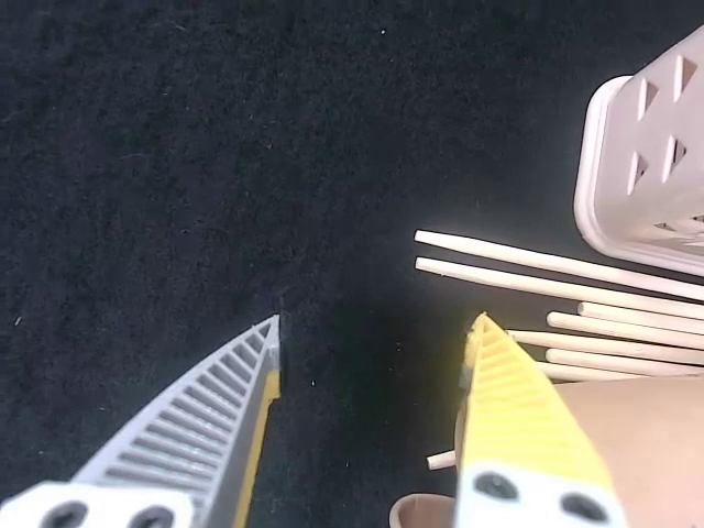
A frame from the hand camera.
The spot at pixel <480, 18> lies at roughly 20.2 cm from the camera.
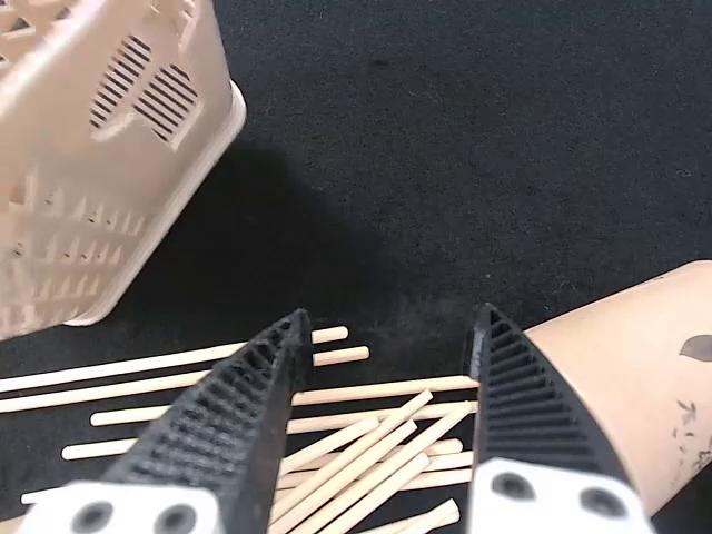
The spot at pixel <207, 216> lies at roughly 27.9 cm from the camera.
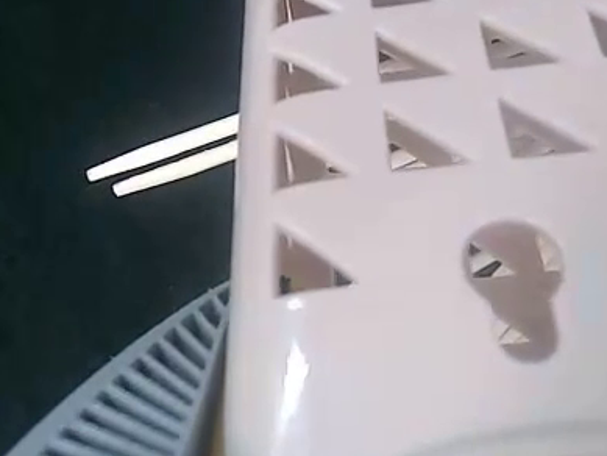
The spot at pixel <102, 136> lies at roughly 21.8 cm from the camera.
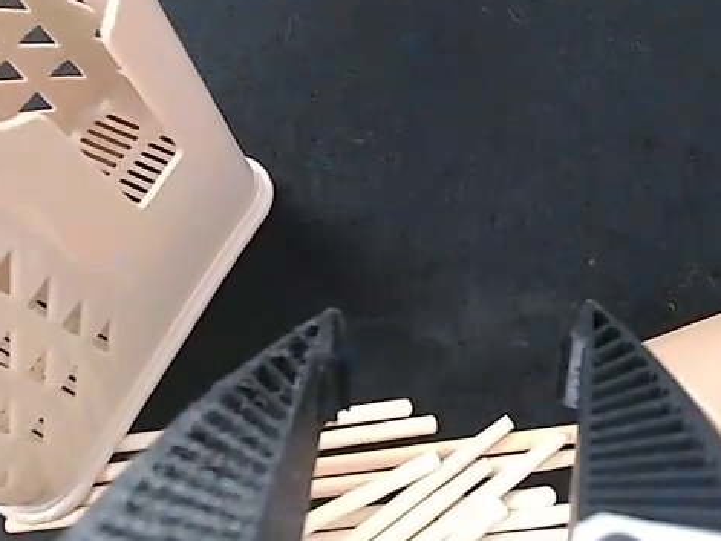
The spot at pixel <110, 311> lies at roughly 20.2 cm from the camera.
